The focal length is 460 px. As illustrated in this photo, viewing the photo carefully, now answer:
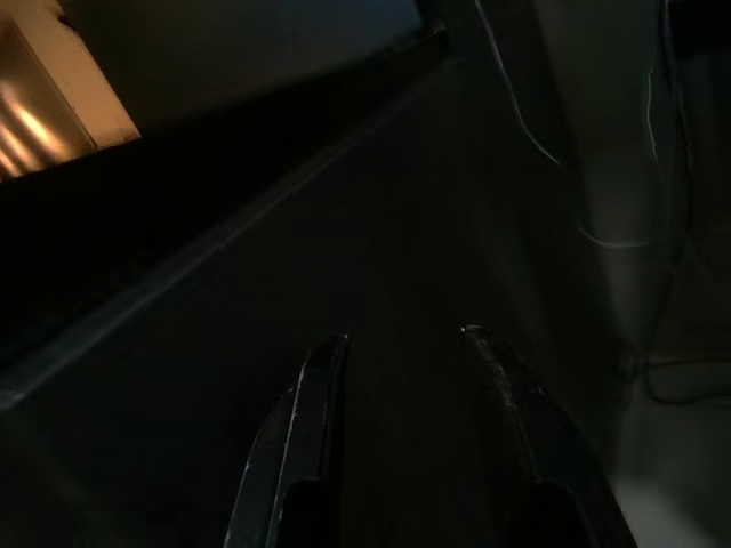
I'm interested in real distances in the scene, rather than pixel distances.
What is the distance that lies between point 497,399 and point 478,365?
0.012m

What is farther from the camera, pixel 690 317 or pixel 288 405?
pixel 690 317

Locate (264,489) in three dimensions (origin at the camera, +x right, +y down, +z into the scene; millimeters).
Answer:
(-14, 32, 67)

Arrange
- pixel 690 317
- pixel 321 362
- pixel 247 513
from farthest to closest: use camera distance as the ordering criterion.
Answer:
1. pixel 690 317
2. pixel 321 362
3. pixel 247 513

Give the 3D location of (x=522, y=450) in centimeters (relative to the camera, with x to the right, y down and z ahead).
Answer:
(2.4, 2.7, 6.8)

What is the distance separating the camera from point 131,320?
105 millimetres

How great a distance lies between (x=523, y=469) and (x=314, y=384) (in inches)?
1.43

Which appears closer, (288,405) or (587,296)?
(288,405)

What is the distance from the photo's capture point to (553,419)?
7.4cm

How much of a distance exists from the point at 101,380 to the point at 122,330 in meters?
0.012

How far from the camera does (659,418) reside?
0.813 m

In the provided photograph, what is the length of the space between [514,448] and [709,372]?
0.957 m

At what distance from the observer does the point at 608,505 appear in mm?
63

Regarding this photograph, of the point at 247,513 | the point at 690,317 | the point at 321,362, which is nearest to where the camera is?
the point at 247,513

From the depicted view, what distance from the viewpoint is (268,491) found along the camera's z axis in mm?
67

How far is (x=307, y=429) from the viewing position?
7.1 centimetres

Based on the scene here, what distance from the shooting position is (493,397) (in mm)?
80

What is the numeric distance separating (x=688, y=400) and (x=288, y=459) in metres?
0.966

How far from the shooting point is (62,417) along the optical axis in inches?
3.55

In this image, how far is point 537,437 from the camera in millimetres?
70

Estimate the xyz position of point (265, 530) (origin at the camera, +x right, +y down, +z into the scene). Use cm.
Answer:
(-1.6, 4.2, 7.4)
